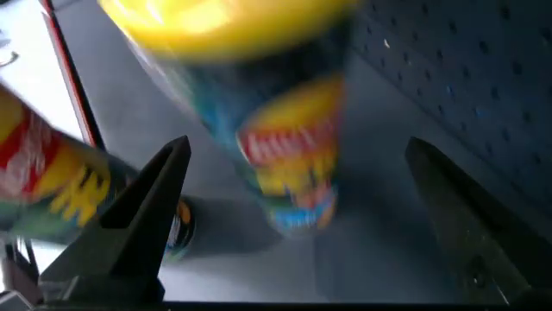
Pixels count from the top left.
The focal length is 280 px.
**Question:** So how much further back is the spot at pixel (x=84, y=94) than the spot at pixel (x=498, y=92), then? Give it in inches.
**Answer:** Roughly 5.6 inches farther from the camera.

**Question:** Calculate the distance from the spot at pixel (x=78, y=126) to the spot at pixel (x=80, y=218). Give it in inches.
**Answer:** approx 9.2 inches

**Question:** Estimate the distance from the camera to the spot at pixel (x=220, y=175). Give it in inches.
**Answer:** The depth is 10.5 inches.

**Question:** What's the distance to the spot at pixel (x=80, y=218) from the camera position? Give it in inches.
**Answer:** Depth: 5.4 inches.

**Question:** Is the spot at pixel (x=78, y=126) set back farther from the camera than the spot at pixel (x=496, y=150)? Return a boolean.
**Answer:** True

**Question:** how far away is the spot at pixel (x=339, y=290) from the camera in this shot
Give it in inches.
**Answer:** Maybe 8.3 inches.

